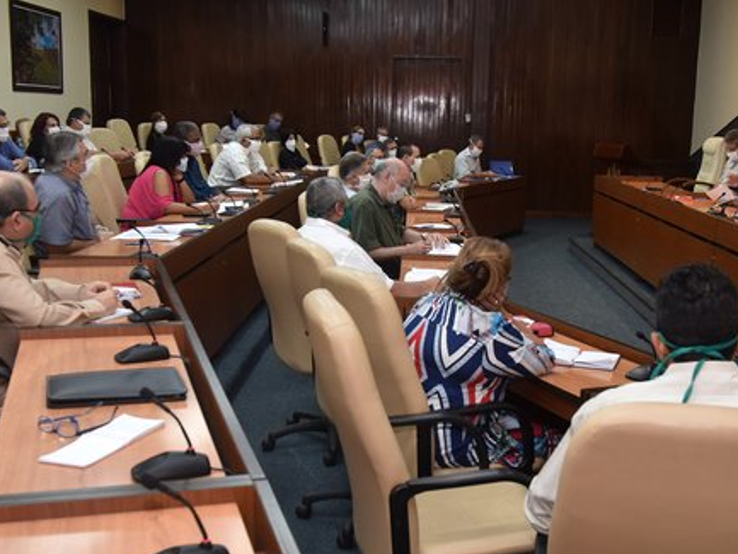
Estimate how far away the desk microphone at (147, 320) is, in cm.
236.7
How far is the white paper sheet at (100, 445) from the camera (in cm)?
181.6
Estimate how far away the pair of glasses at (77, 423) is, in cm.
191.4
